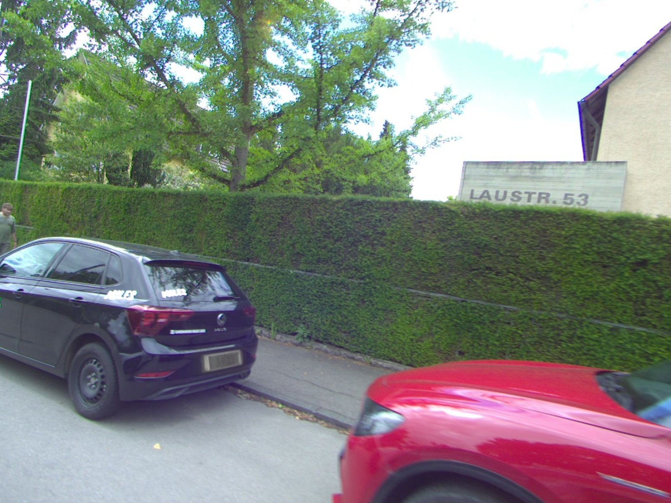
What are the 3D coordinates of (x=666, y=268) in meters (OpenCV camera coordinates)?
(3.47, 0.17, 4.48)

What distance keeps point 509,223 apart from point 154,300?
13.7 ft

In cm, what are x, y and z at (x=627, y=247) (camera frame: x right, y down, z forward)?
(317, -4, 463)

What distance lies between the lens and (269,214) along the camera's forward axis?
23.4 ft

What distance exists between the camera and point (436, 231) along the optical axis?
571 centimetres

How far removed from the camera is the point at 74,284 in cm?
369

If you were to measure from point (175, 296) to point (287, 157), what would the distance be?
184 inches

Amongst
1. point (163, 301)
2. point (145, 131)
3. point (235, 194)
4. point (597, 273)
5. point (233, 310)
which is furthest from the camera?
point (145, 131)

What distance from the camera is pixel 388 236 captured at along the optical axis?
6.04m

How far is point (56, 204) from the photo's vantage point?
10.6m

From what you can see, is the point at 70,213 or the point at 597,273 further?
the point at 70,213

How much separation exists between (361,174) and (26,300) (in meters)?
7.72

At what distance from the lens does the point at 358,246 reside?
629cm

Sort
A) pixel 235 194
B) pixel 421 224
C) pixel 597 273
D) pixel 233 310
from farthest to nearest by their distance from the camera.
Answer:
pixel 235 194 > pixel 421 224 > pixel 597 273 > pixel 233 310

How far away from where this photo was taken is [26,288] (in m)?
3.56

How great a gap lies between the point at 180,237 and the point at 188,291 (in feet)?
16.4

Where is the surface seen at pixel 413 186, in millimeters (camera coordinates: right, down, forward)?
(6030, -4812, 32480)

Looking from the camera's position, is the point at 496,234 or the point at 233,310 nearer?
the point at 233,310

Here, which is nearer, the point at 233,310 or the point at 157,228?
the point at 233,310

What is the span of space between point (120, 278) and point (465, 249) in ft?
13.4

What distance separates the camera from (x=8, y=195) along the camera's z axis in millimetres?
11961

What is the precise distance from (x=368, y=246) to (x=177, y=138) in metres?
4.75

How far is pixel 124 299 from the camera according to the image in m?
3.32
